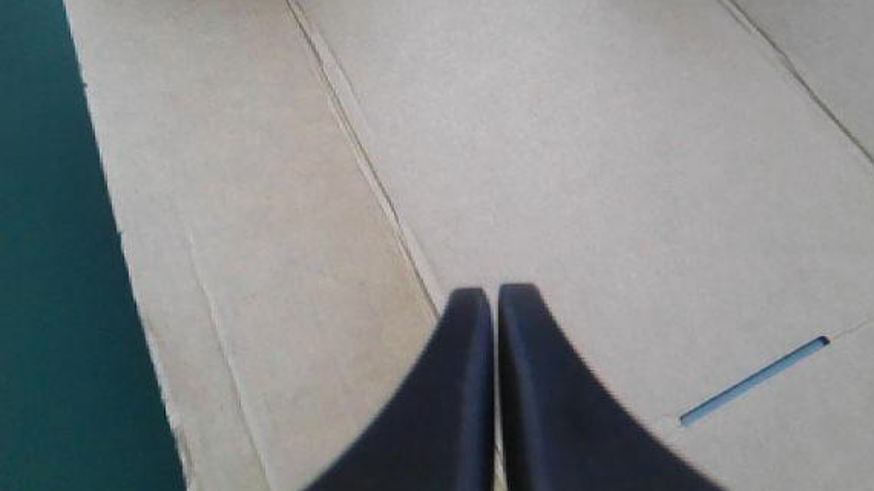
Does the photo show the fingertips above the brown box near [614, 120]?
No
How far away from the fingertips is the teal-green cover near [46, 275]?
0.248 metres
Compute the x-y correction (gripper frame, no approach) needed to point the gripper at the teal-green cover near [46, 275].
Left 0.170 metres, then down 0.082 metres
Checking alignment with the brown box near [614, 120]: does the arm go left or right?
Right
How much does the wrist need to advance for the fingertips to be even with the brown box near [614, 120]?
0.208 metres
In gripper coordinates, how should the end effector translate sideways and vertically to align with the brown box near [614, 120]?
Right 0.056 metres, then down 0.035 metres
